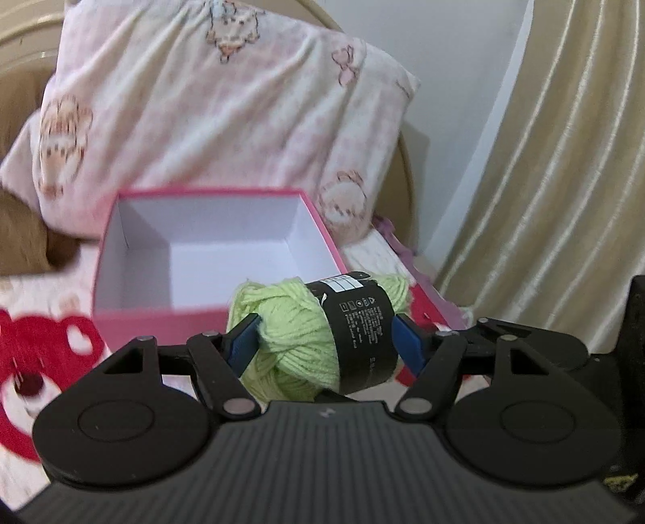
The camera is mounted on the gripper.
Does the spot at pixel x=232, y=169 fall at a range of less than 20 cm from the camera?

No

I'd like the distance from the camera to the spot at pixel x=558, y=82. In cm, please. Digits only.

45.5

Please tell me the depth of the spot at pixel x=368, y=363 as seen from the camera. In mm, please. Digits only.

145

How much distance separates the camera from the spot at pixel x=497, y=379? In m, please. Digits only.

0.065

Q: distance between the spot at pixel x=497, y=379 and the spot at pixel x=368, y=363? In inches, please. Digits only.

3.4

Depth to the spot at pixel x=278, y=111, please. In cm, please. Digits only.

42.3

